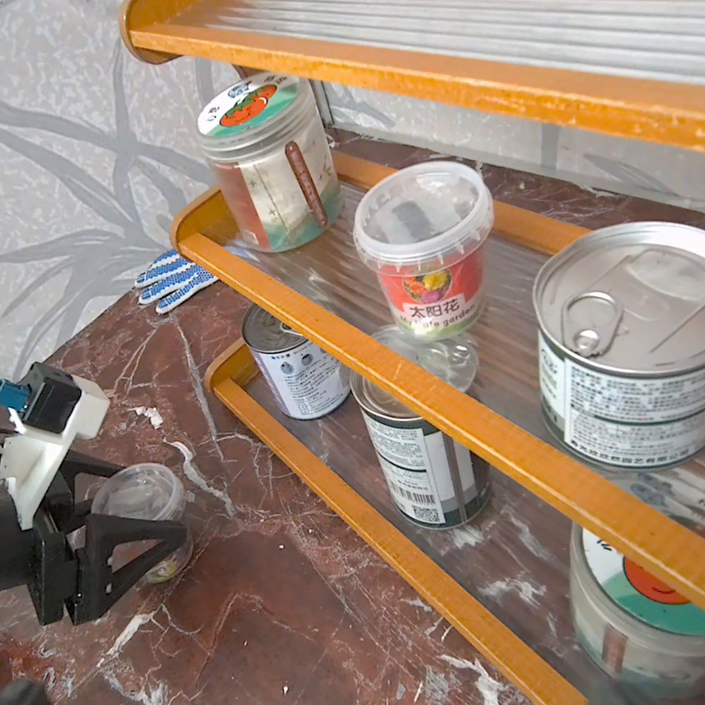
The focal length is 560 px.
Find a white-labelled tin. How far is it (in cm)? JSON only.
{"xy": [309, 381], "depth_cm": 46.1}
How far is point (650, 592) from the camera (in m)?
0.25
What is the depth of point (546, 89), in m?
0.17
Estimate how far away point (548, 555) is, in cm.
37.5
